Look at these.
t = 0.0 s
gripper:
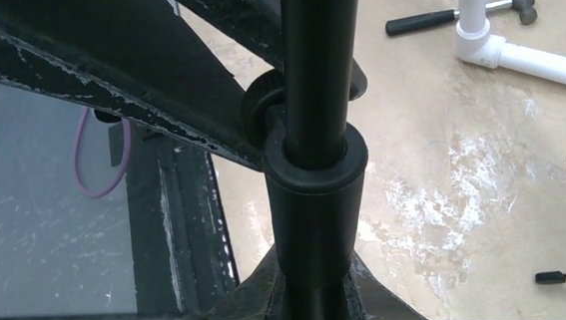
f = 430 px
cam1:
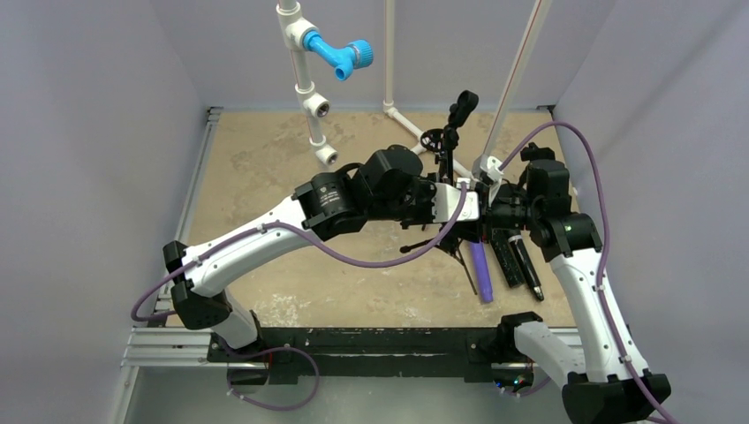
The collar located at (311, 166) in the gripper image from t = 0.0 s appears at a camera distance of 7.4 centimeters.
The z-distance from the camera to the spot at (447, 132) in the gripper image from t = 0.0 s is 44.4 centimeters.
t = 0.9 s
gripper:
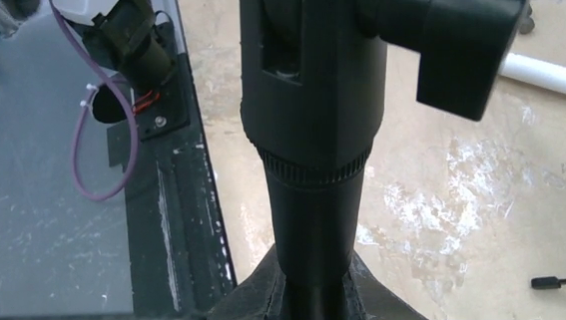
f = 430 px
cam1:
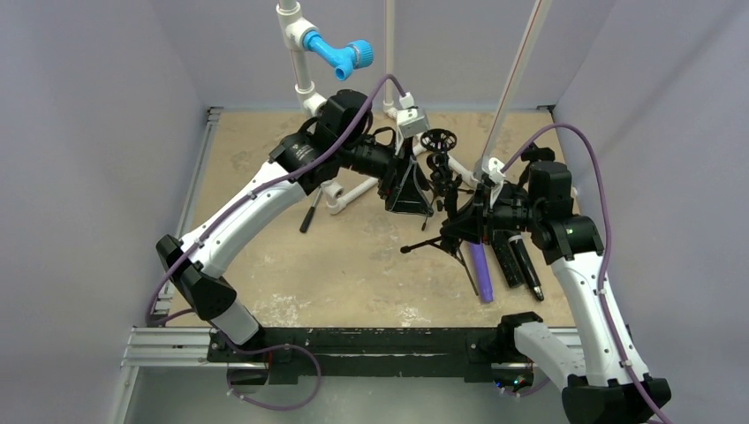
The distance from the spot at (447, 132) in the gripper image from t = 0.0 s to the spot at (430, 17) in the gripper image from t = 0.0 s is 15.3 centimeters.
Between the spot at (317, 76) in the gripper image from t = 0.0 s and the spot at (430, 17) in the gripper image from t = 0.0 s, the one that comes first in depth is the spot at (317, 76) in the gripper image from t = 0.0 s.
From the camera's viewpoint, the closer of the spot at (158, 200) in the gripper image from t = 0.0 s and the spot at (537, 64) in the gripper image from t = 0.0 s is the spot at (537, 64) in the gripper image from t = 0.0 s.
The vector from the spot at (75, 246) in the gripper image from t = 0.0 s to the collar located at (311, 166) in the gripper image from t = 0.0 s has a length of 53.5 centimeters.
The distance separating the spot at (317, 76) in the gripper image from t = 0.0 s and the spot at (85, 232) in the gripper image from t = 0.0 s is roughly 54.5 centimeters.
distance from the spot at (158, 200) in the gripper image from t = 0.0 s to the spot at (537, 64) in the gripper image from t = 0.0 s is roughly 44.1 centimeters
